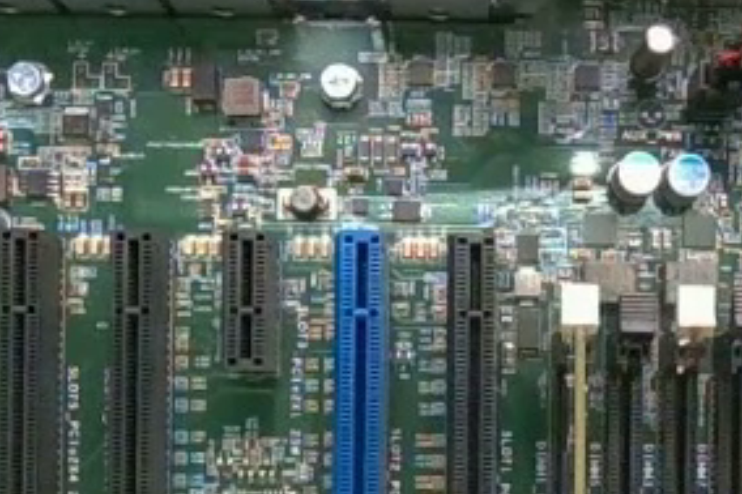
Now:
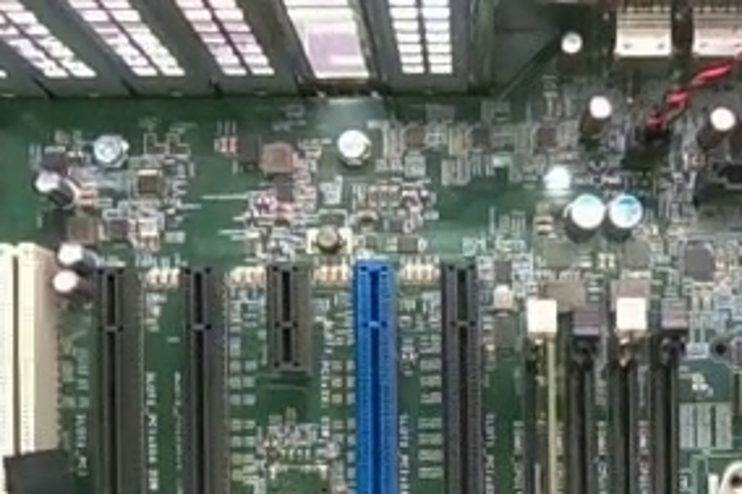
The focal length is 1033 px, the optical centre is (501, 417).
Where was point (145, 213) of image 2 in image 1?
[72, 162]
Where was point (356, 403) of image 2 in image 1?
[335, 413]
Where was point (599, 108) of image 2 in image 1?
[659, 39]
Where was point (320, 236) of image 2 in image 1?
[294, 197]
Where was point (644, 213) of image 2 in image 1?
[712, 177]
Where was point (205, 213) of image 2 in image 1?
[148, 164]
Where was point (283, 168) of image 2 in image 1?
[249, 109]
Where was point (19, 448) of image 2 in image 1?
out of view
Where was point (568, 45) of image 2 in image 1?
out of view
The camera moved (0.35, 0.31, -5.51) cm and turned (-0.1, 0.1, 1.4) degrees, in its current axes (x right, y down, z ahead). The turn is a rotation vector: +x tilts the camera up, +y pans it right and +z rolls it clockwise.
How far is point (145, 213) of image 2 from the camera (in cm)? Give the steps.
In image 1: (72, 162)
Lens distortion: small
Corrected for the turn = (72, 162) rotated by (0.1, -0.1, -1.4) degrees = (64, 170)
Parallax in x = 64 - 145 = -81 px
Pixels from centre = 64 - 501 = -437 px
Depth = (focal length * move right - pixels from centre * move ahead) / parallax = (1033 * 0.35 - (-437) * (-5.51)) / (-81) = (361.55 - 2407.87) / (-81) = -2046.32 / (-81) = 25.3 cm
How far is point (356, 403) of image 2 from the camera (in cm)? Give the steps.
In image 1: (335, 413)
Lens distortion: small
Corrected for the turn = (335, 413) rotated by (0.1, -0.1, -1.4) degrees = (333, 415)
Parallax in x = 333 - 356 = -23 px
Pixels from centre = 333 - 501 = -168 px
Depth = (focal length * move right - pixels from centre * move ahead) / parallax = (1033 * 0.35 - (-168) * (-5.51)) / (-23) = (361.55 - 925.68) / (-23) = -564.13 / (-23) = 24.5 cm
